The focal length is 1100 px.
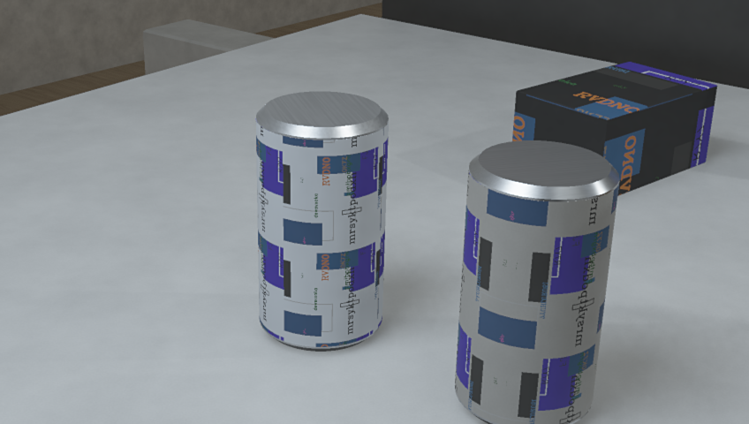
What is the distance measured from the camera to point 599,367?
1.844 feet

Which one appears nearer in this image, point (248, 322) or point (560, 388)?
point (560, 388)

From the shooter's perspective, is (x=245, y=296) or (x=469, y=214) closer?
(x=469, y=214)

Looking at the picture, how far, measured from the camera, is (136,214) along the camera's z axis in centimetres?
72.5

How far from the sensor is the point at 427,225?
72.0 centimetres

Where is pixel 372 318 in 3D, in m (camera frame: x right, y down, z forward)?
(-0.001, 0.055, 0.573)

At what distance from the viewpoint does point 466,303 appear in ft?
1.642

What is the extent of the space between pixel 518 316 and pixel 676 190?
1.151 feet

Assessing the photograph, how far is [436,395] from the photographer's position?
534 millimetres

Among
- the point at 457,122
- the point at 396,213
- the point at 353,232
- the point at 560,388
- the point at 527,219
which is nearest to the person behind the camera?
the point at 527,219

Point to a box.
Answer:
(624, 119)

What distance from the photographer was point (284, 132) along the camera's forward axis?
523 mm

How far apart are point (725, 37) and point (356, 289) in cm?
67.2

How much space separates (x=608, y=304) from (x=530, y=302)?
0.164 m

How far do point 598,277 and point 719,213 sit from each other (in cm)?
30.4

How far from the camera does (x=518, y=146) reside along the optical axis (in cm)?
50.4

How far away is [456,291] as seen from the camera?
0.635 m

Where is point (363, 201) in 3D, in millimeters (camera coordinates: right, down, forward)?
(-5, -5, 540)
